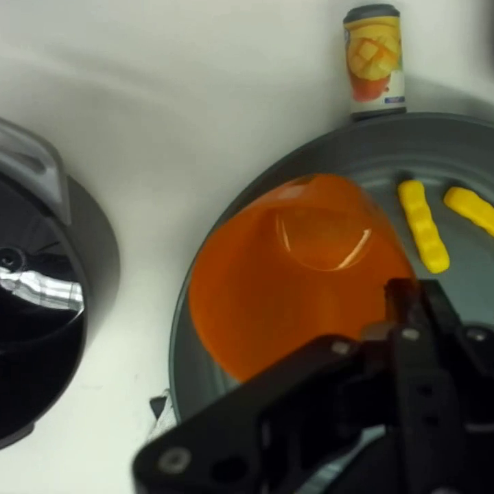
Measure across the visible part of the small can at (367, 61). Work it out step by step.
Real span: about 2.8 cm
Opposite edges: (347, 63), (402, 59)
Apparent span = sqrt((402 - 347)^2 + (63 - 59)^2) = 55 px
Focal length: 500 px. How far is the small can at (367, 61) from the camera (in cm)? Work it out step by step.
Depth = focal length * real span / apparent span = 500 * 2.8 / 55 = 25.5 cm
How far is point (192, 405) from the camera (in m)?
0.26
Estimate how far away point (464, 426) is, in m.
0.09
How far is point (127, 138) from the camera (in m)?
0.25
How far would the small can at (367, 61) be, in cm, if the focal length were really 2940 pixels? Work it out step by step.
Depth = focal length * real span / apparent span = 2940 * 2.8 / 55 = 149.7 cm
